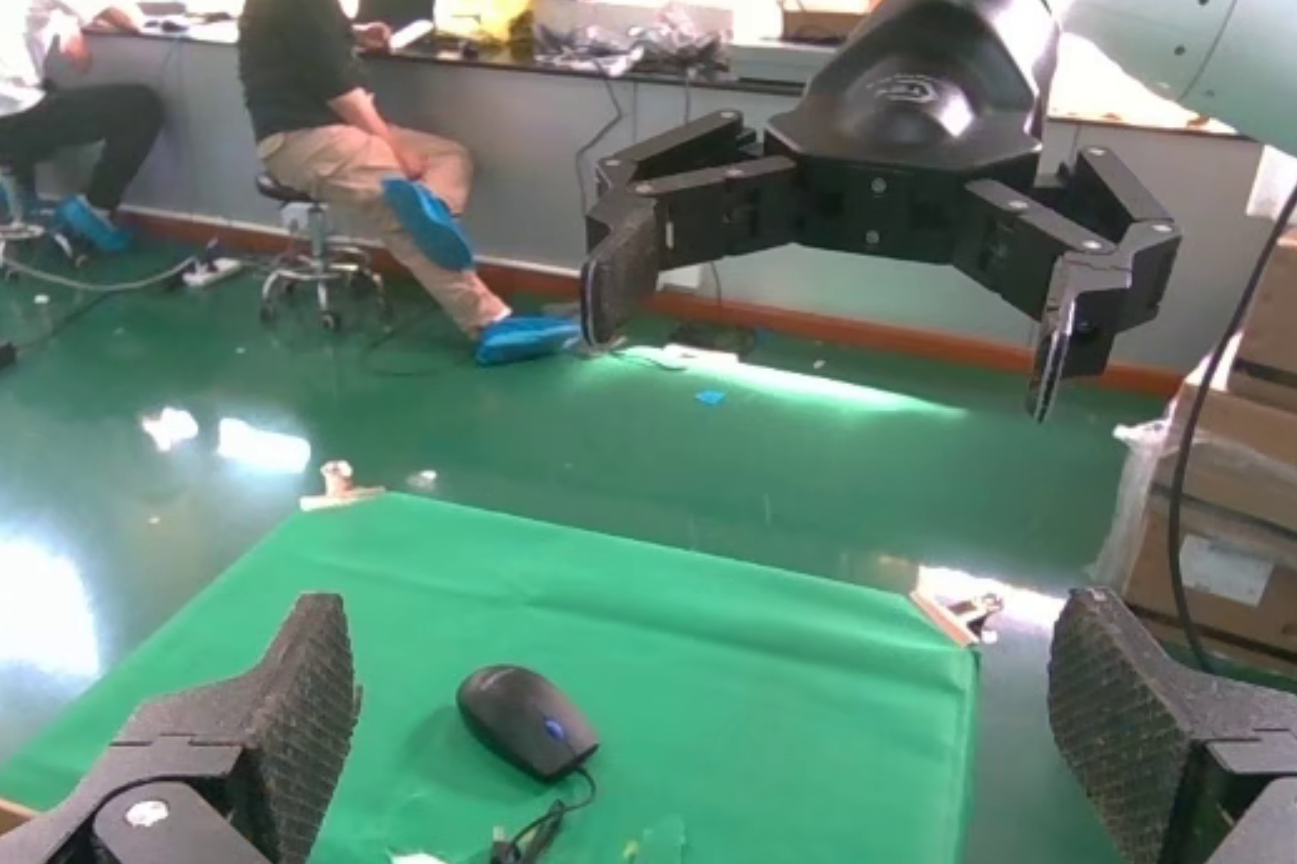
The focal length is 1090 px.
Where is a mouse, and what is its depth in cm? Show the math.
Location: (524, 714)
Edge pixels: (496, 755), (554, 687)
Apparent size = √((554 − 496)² + (755 − 687)²) = 89 px
Real size ≈ 6.2 cm
Distance from the camera = focal length × real size ÷ apparent size = 1090 × 6.2 ÷ 89 = 75.9 cm
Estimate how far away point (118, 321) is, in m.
3.202
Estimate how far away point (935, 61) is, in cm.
32.9
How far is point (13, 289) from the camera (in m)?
3.381
